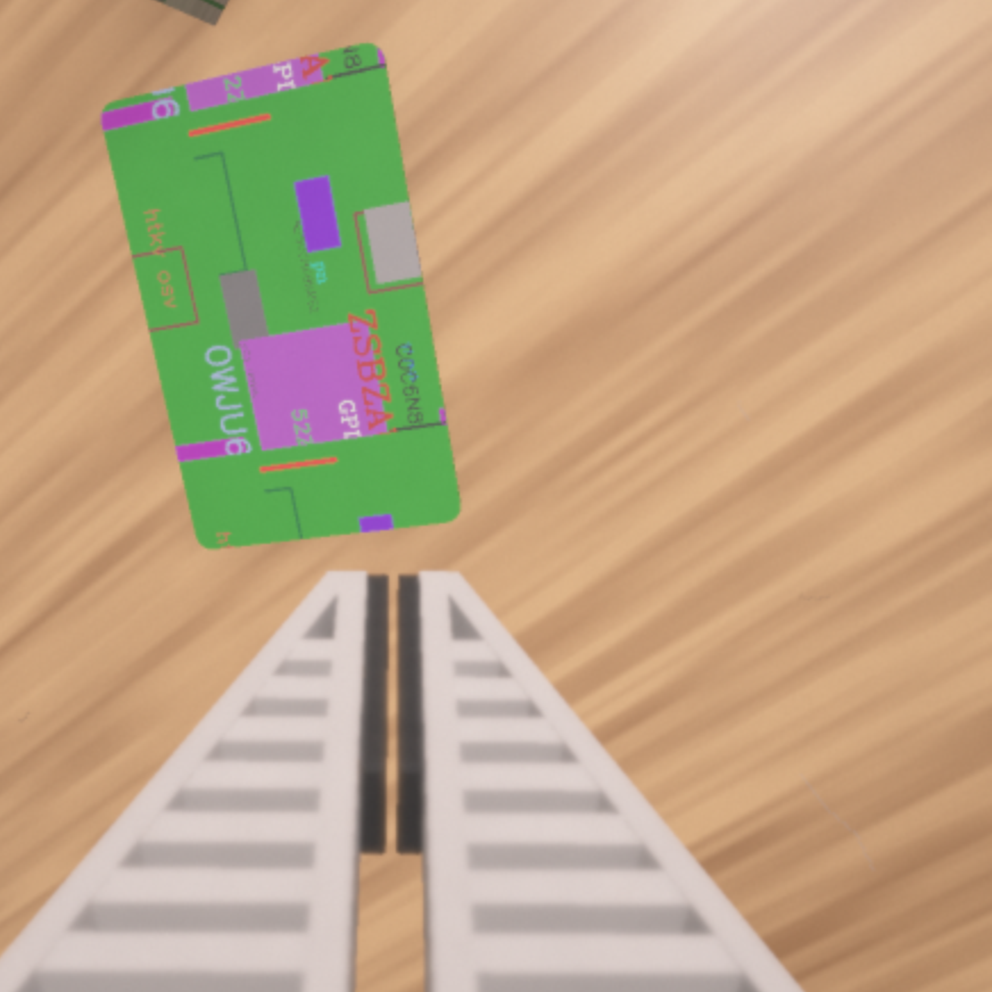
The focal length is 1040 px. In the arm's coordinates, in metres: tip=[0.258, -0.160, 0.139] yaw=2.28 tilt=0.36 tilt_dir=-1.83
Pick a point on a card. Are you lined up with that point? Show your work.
Card: at (285, 299)
Spot straight below the gripper: (507, 416)
Gap right in the picture ≈ -0.042 m
Gap up in the picture ≈ 0.020 m
Picture right, in the arm's axes = (cos(yaw), sin(yaw)) = (cos(2.28), sin(2.28)) = (-0.651, 0.759)
Picture up, in the arm's axes = (-sin(yaw), cos(yaw)) = (-0.759, -0.651)
Move = gap right × picture right + gap up × picture up = -0.042 × (-0.651, 0.759) + 0.020 × (-0.759, -0.651) = (0.012, -0.045) m
Target = tip + move = (0.258, -0.160) + (0.012, -0.045) = (0.270, -0.205) m
Length of the move = √(0.012² + (-0.045)²) = 0.047 m
Lined up (within 0.02 m)? 0.047 ≥ 0.02, so no
